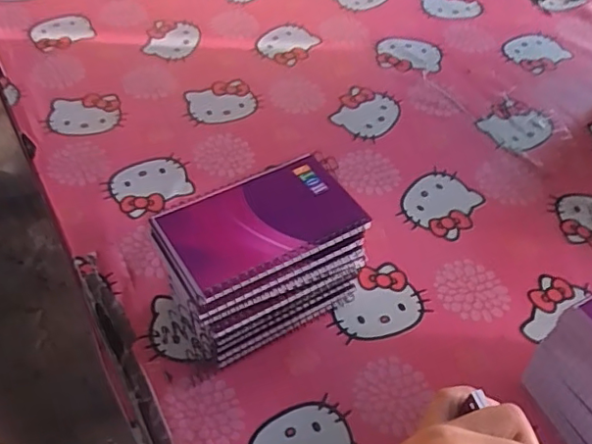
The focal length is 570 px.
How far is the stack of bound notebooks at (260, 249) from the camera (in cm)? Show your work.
Edges: (175, 299), (369, 218)
Physical size ≈ 16.3 cm
Size in pixels = sqrt((369 - 175)^2 + (299 - 218)^2) = 210 px
Depth = focal length * physical size / size in pixels = 570 * 16.3 / 210 = 44.2 cm
